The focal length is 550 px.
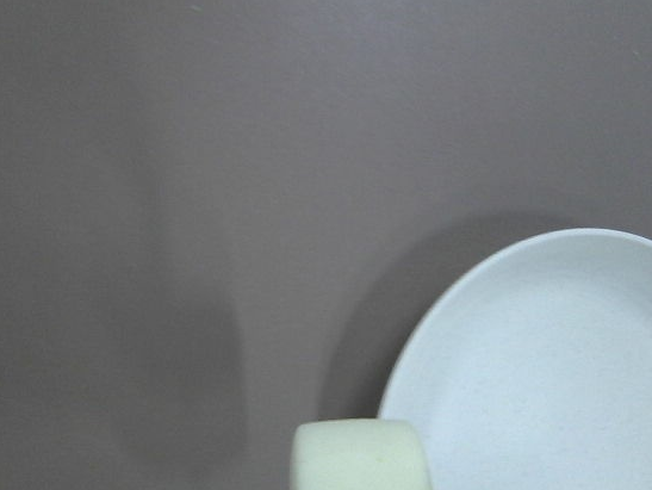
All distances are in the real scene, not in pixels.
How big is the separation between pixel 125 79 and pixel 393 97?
11.6cm

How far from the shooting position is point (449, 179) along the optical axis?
25.7 cm

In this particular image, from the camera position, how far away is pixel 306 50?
245 millimetres

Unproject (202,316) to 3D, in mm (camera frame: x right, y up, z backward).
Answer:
(-50, -29, -224)

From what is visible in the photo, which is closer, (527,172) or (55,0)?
(55,0)

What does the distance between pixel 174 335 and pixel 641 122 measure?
10.00 inches

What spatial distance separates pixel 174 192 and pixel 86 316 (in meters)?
0.059

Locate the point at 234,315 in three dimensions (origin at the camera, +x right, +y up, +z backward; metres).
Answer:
(-0.038, -0.029, -0.227)

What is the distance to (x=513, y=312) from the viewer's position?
25.4 centimetres

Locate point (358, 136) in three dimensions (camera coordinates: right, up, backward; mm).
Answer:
(14, 48, -248)

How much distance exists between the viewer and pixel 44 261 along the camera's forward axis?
0.211 meters

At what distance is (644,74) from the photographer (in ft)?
0.958

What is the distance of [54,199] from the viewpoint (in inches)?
8.42

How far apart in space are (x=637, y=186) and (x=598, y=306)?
0.068 metres

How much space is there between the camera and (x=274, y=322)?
0.231 m

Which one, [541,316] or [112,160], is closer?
[112,160]

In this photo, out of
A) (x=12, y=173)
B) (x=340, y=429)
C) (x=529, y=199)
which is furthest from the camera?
(x=529, y=199)

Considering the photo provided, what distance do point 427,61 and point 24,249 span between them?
0.191m

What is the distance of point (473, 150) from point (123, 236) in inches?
6.34

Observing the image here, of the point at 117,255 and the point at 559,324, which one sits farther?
the point at 559,324

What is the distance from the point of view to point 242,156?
0.234m

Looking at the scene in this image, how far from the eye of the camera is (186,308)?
0.223 meters

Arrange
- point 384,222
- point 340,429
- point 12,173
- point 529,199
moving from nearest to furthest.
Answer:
point 340,429
point 12,173
point 384,222
point 529,199
